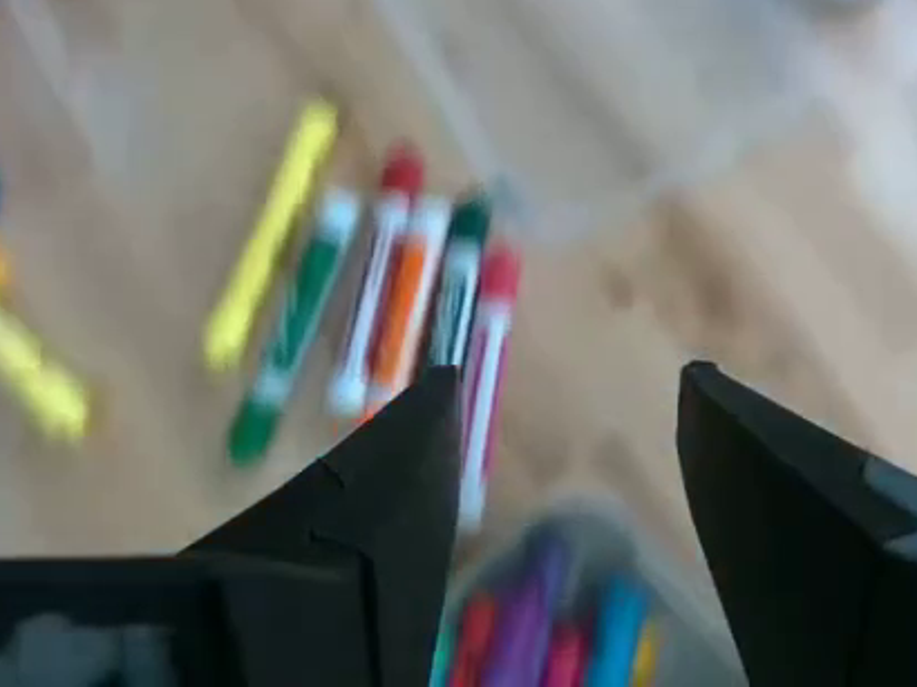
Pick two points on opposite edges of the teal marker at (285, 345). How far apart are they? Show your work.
True size: about 12.5 cm
Opposite edges: (238, 465), (348, 191)
Size in pixels = sqrt((348 - 238)^2 + (465 - 191)^2) = 295 px
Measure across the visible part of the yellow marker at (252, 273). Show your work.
True size: about 12.8 cm
Opposite edges: (212, 367), (325, 104)
Size in pixels = sqrt((325 - 212)^2 + (367 - 104)^2) = 286 px
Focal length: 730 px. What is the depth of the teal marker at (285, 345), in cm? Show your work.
Distance from the camera = focal length * true size / size in pixels = 730 * 12.5 / 295 = 30.9 cm
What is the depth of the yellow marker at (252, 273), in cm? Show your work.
Distance from the camera = focal length * true size / size in pixels = 730 * 12.8 / 286 = 32.7 cm
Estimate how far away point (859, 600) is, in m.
0.062
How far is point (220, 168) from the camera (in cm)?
33.8
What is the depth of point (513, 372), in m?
0.332
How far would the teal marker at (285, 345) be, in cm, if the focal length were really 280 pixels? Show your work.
Distance from the camera = focal length * true size / size in pixels = 280 * 12.5 / 295 = 11.9 cm
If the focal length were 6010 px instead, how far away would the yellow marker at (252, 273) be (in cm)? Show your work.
Distance from the camera = focal length * true size / size in pixels = 6010 * 12.8 / 286 = 269.0 cm
